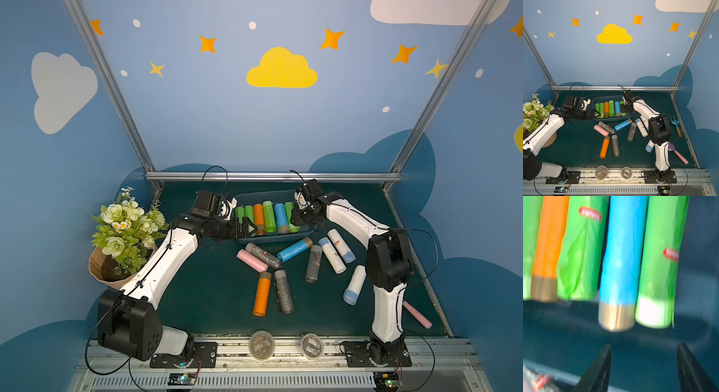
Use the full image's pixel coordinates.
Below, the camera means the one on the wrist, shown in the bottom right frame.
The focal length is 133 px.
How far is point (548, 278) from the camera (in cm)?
16.4
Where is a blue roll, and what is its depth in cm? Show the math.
Pixel: (623, 248)
Edges: (605, 253), (641, 257)
Apparent span = sqrt((641 - 605)**2 + (257 - 253)**2) = 36 px
Real span ~ 4.0 cm
Distance = focal length * real span / apparent span = 133 * 4.0 / 36 = 14.8 cm
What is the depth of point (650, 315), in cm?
13.5
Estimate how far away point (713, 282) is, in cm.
16.4
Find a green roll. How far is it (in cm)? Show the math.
Pixel: (660, 253)
Edges: (643, 248), (679, 252)
Apparent span = sqrt((679 - 643)**2 + (252 - 248)**2) = 36 px
Real span ~ 3.7 cm
Distance = focal length * real span / apparent span = 133 * 3.7 / 36 = 13.7 cm
